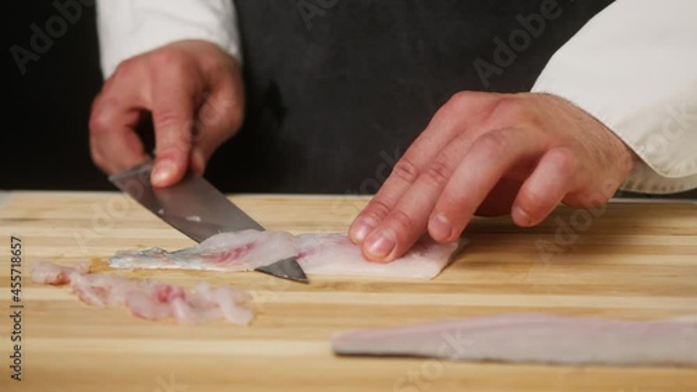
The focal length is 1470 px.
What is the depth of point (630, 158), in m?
0.899
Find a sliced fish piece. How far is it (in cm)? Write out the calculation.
Position in the image: (290, 247)
Edges: (117, 253), (452, 255)
Size in pixels = sqrt((452 - 117)^2 + (255 - 253)^2) = 335 px
Real size ≈ 18.4 cm
Distance = focal length * real size / size in pixels = 1470 * 18.4 / 335 = 80.7 cm
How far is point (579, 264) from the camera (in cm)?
81.0
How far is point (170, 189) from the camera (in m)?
0.921
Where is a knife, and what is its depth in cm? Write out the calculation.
Position in the image: (197, 211)
Edges: (120, 172), (307, 279)
Size in pixels = sqrt((307 - 120)^2 + (279 - 172)^2) = 215 px
Real size ≈ 13.0 cm
Distance = focal length * real size / size in pixels = 1470 * 13.0 / 215 = 88.9 cm
